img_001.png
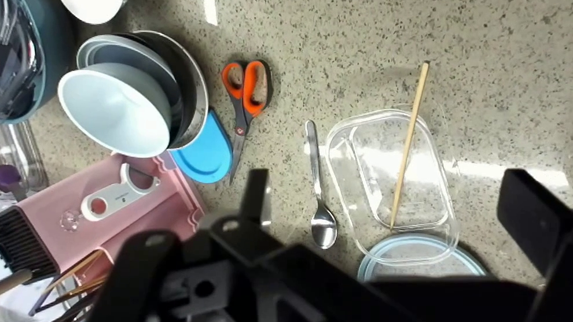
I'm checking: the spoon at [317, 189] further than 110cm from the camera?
No.
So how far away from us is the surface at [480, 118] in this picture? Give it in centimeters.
47.5
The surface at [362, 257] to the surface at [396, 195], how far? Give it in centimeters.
14.2
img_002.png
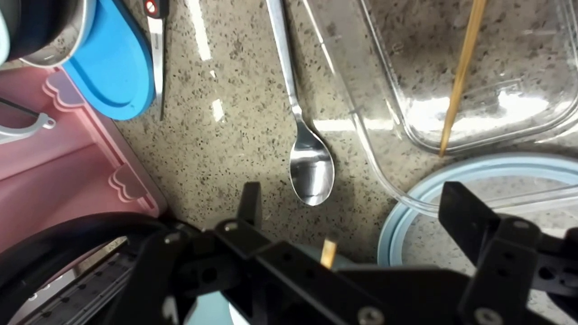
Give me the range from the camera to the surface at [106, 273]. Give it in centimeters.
29.9
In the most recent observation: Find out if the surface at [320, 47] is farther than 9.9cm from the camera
Yes.
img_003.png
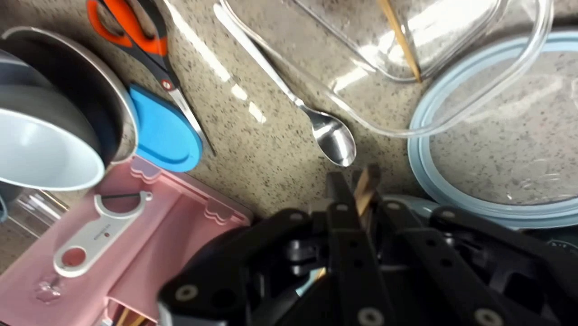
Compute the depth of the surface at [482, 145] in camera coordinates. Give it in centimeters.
29.3
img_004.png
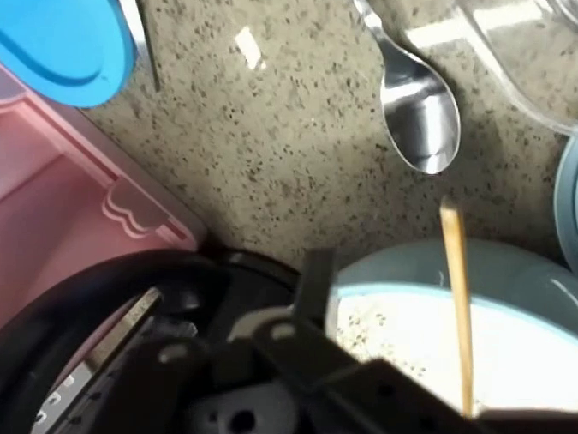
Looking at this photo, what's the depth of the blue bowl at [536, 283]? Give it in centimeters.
25.9
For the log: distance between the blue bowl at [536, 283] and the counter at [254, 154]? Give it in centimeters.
18.7
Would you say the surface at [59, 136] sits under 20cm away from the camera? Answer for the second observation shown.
No.
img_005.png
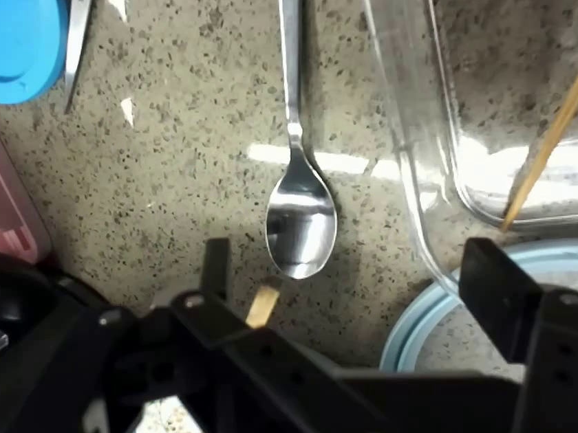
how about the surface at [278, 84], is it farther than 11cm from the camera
Yes.
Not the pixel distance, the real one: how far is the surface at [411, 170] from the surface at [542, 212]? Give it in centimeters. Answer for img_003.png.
12.2
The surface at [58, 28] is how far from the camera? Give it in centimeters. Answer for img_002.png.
28.5
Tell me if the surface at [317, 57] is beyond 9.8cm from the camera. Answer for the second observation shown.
Yes.
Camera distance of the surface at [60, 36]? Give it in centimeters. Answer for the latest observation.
27.5
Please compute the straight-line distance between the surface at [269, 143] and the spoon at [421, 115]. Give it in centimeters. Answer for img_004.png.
11.0
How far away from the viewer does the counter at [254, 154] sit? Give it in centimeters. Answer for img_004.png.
38.0
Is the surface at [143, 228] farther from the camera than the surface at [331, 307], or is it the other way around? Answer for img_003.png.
surface at [143, 228]
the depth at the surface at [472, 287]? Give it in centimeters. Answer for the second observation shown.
7.8
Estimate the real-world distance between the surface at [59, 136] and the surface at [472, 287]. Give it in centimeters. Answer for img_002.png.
38.1
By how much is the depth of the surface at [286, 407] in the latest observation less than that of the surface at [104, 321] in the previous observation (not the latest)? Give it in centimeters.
26.6
